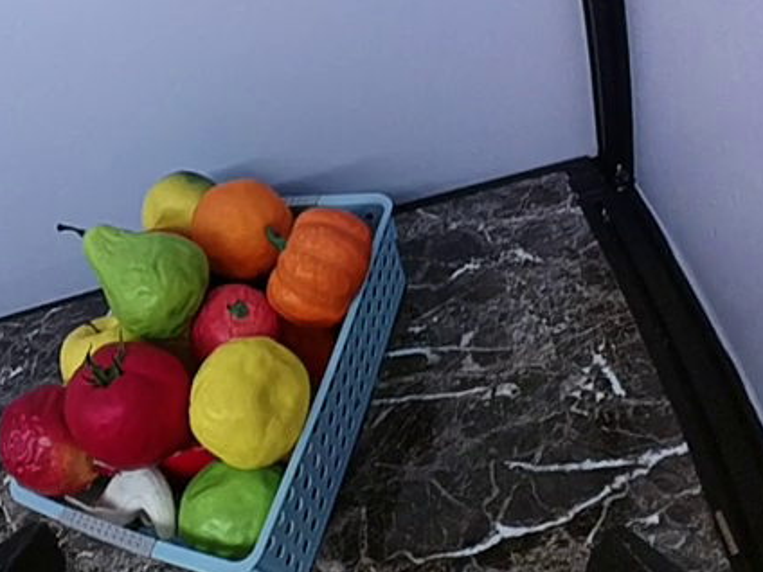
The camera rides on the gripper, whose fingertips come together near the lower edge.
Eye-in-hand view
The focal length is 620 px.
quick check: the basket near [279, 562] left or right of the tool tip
Left, that's it.
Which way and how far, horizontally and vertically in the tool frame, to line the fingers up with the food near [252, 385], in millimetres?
Move the gripper 39 millimetres to the left and 110 millimetres down.
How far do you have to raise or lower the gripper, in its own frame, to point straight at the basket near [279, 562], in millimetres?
The gripper should go 196 millimetres down.
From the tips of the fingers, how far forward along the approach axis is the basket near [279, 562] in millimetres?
144 millimetres from the fingertips.
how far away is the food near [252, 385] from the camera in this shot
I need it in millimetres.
It's about 316 millimetres away.
